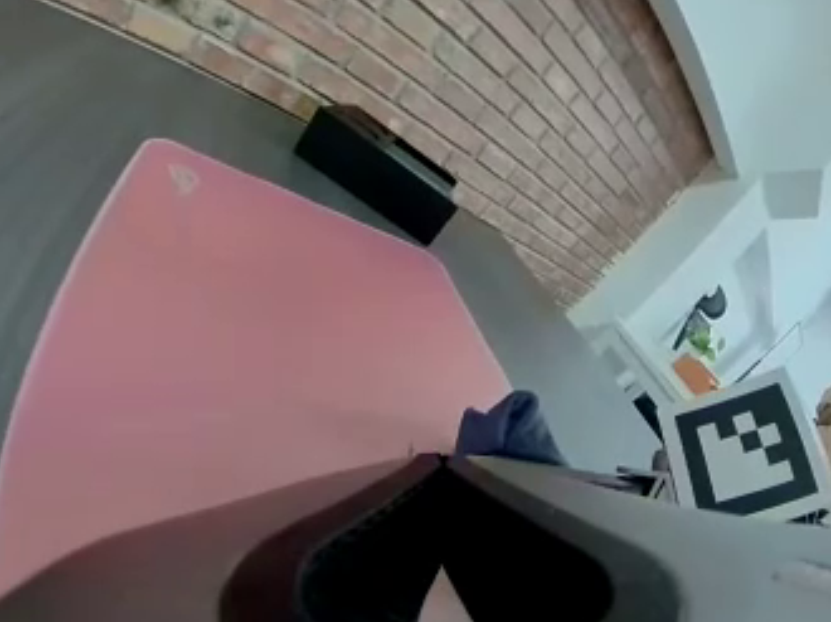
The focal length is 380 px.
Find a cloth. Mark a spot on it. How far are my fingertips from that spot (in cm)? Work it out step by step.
Where the fingertips would meet: at (464, 455), depth ≈ 11.0 cm
Cloth: at (507, 424), depth ≈ 24.0 cm
Forward = object depth − fingertip depth = 24.0 − 11.0 = 13.0 cm
Right of the fingertips ≈ 3.8 cm
Down from the fingertips ≈ 4.2 cm
Distance = √(forward² + right² + down²) = √(13.0² + 3.8² + 4.2²) = 14.2 cm
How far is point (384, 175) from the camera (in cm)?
54.1
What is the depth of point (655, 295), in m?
1.318
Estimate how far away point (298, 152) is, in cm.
52.6
